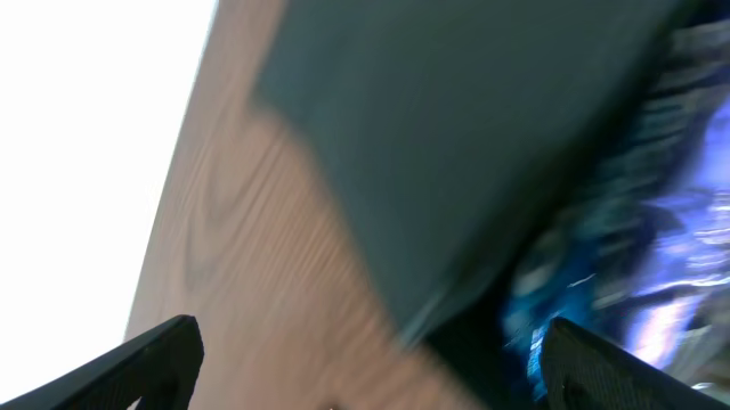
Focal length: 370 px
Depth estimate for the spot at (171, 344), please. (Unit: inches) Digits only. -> 3.3
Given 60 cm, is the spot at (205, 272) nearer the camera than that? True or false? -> true
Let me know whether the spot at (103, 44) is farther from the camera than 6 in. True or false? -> true
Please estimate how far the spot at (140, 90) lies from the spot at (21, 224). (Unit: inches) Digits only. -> 7.4
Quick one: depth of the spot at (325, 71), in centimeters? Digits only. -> 26.3
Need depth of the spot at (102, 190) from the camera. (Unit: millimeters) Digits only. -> 394
